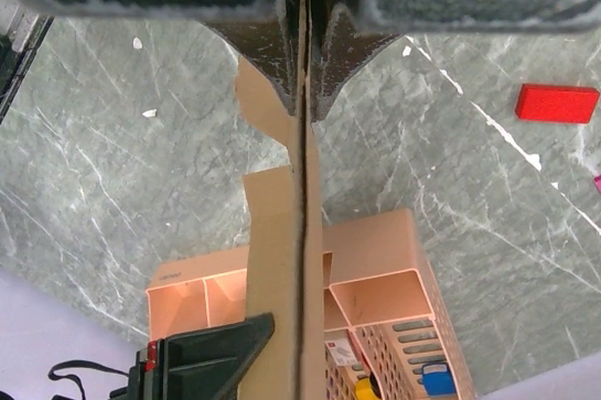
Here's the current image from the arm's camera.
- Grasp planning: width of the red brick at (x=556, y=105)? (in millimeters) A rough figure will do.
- Roughly 32 millimeters
